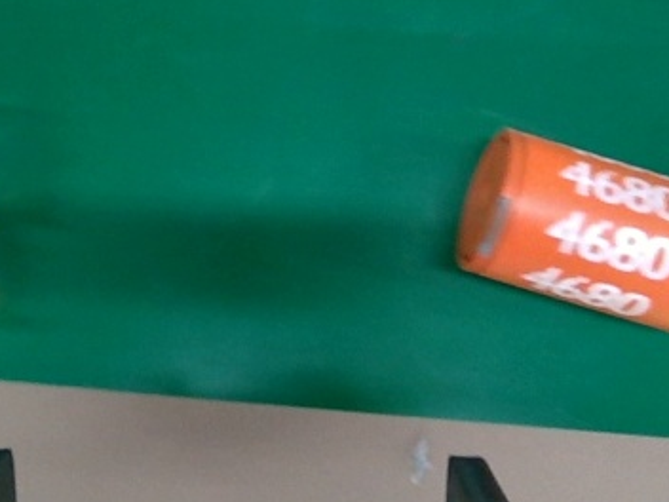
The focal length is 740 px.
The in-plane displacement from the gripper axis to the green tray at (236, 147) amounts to 0.5 cm left and 6.9 cm up.
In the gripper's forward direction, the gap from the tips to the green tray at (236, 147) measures 8.9 cm.
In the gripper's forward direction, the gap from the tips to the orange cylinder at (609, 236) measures 5.4 cm.
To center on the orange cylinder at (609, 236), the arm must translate right.
